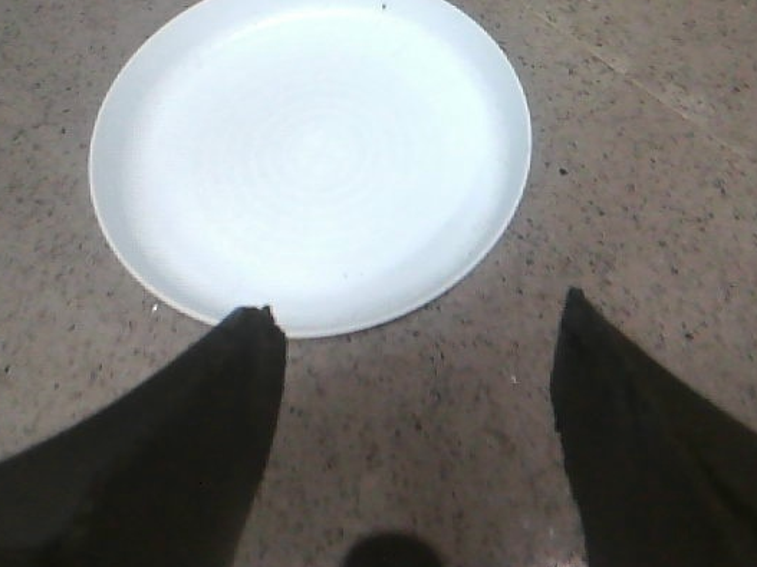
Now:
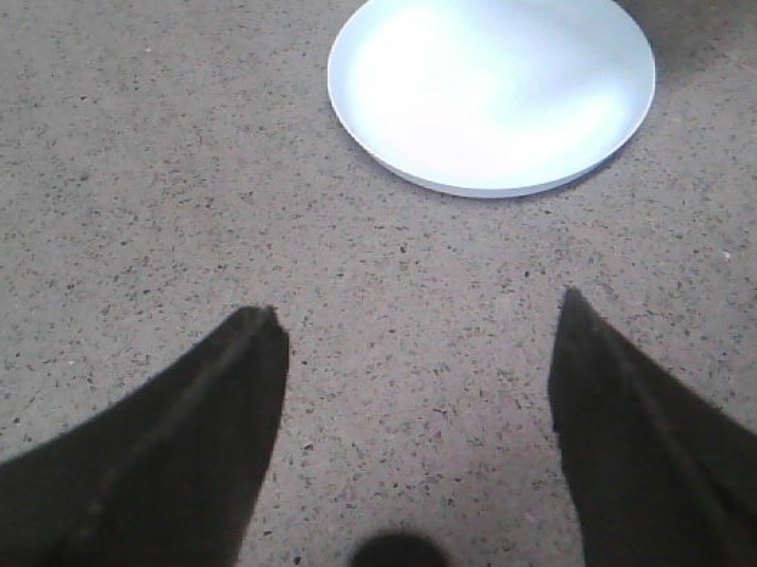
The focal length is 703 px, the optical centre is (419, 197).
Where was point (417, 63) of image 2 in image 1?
[223, 129]
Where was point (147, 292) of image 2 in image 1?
out of view
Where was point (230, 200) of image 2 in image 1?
out of view
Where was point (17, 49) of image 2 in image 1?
out of view
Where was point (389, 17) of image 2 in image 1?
[177, 64]
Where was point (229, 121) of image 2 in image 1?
out of view
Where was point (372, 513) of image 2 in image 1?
out of view
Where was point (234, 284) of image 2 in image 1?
out of view
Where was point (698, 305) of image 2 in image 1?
hidden
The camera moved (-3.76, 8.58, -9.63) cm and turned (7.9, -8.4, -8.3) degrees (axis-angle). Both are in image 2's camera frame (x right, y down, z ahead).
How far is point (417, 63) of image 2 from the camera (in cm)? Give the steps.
Same point in image 1: (223, 129)
Lens distortion: small
With the camera's turn undone = (223, 129) rotated by (-7.9, 8.4, 8.3) degrees = (336, 207)
Disparity in y = 207 − 63 = 144 px
Pixels from centre = 207 − 197 = 10 px
Depth = (focal length × move down − pixels from centre × move ahead) ÷ disparity = (703 × 8.58 − 10 × (-9.63)) ÷ 144 = (6031.74 − (-96.3)) ÷ 144 = 6128.04 ÷ 144 = 42.6 cm
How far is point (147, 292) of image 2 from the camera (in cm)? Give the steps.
Same point in image 1: out of view, so can't triangulate
Estimated depth ≈ 34.2 cm
